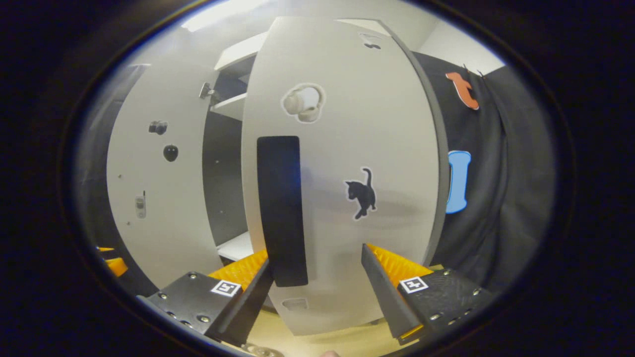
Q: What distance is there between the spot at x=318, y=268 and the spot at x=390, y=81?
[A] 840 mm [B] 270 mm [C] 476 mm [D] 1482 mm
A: [B]
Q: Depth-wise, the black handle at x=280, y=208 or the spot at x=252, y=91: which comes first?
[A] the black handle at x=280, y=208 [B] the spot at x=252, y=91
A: [A]
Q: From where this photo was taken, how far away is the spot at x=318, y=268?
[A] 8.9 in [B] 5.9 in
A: [B]
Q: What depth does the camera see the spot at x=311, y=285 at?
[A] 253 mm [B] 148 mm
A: [B]
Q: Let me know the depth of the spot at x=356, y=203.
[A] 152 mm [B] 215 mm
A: [A]
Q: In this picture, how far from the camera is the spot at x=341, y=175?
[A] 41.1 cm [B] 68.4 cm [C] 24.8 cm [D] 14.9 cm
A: [D]
